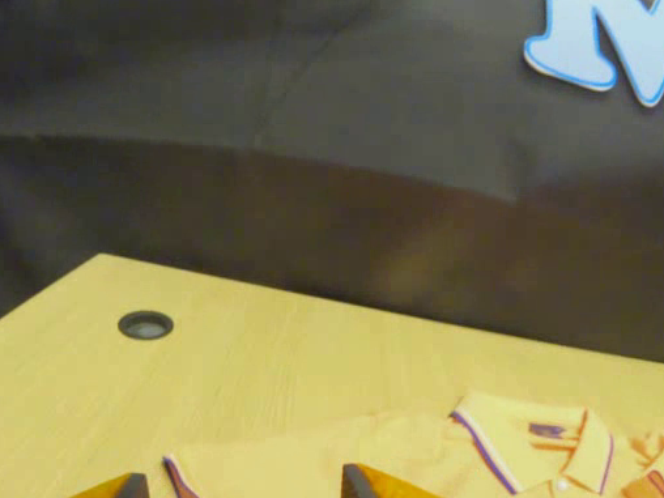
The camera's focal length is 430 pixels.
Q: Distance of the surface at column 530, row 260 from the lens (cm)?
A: 48 centimeters.
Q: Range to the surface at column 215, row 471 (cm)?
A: 23 centimeters.
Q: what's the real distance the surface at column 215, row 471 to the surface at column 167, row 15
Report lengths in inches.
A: 22 inches.
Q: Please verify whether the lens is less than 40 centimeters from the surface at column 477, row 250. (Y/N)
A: N.
